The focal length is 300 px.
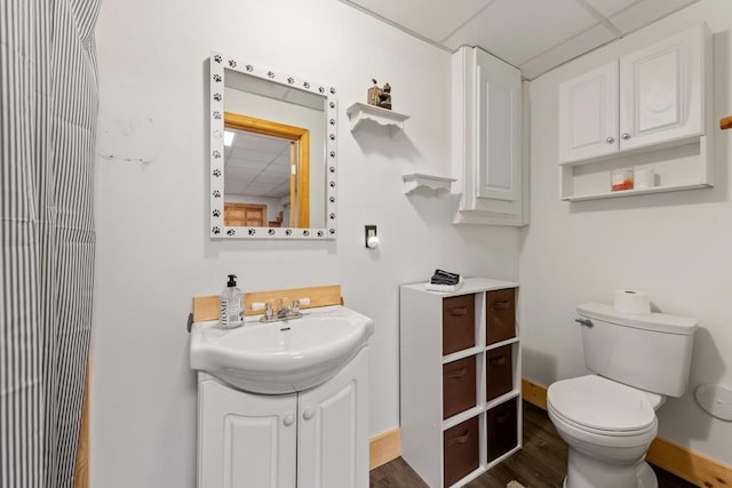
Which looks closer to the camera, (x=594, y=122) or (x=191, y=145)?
(x=191, y=145)

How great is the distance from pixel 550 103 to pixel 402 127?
1.29 meters

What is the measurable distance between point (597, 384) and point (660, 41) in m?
1.74

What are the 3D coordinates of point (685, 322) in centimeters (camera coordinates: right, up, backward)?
(148, -37, -137)

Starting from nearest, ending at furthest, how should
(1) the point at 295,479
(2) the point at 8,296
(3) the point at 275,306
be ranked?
(2) the point at 8,296, (1) the point at 295,479, (3) the point at 275,306

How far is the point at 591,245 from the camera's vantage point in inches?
74.2

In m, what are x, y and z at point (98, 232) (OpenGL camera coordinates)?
(-0.89, 0.04, -0.99)

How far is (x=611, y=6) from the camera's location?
1.52m

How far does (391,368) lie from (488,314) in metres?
0.60

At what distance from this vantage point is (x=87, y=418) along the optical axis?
953mm

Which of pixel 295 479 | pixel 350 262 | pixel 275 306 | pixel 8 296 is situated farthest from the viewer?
pixel 350 262

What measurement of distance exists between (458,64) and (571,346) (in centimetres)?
197

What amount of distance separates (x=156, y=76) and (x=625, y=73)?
7.36ft

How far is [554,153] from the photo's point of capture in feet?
6.81

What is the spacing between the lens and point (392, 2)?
1.48 m

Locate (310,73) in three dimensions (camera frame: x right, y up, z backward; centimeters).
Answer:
(-26, 80, -139)

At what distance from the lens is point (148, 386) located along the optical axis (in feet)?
3.46

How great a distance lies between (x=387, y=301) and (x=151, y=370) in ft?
3.46

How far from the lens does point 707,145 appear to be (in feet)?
4.58

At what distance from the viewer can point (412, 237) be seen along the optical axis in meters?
1.72

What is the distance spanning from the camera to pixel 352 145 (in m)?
1.50

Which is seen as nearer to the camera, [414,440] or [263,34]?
[263,34]

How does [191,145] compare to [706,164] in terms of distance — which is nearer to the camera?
[191,145]
